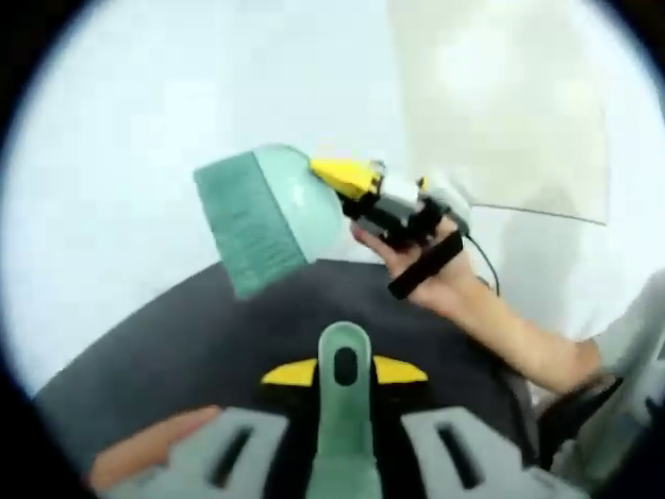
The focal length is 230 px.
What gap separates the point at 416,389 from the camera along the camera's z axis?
0.229 ft

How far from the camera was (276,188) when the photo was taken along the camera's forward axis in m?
0.17

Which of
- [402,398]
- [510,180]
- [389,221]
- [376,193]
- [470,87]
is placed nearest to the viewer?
[402,398]

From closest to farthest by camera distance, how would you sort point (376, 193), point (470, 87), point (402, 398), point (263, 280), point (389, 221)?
point (402, 398), point (263, 280), point (376, 193), point (389, 221), point (470, 87)

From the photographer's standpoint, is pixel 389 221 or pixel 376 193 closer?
pixel 376 193

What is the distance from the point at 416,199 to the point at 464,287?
101mm

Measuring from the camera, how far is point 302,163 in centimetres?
18.7

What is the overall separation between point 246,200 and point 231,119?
528 millimetres

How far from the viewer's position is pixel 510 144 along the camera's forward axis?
1.116 ft

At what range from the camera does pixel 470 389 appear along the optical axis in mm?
166

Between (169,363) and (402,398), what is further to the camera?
(169,363)

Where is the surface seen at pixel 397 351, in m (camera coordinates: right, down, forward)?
(0.078, 0.125, 0.244)

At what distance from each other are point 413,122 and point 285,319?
0.46 m

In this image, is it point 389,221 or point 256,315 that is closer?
point 389,221

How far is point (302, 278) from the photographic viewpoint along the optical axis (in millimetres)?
462

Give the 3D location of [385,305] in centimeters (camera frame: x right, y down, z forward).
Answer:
(8.4, 9.0, 34.1)

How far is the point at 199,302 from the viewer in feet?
1.25

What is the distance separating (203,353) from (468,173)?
58.6 cm

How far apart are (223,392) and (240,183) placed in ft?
0.72

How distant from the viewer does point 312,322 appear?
0.32 metres

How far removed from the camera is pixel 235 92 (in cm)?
47.5

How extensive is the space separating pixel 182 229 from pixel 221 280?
0.17 metres

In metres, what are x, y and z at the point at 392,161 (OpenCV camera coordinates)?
(0.126, -0.191, 0.442)
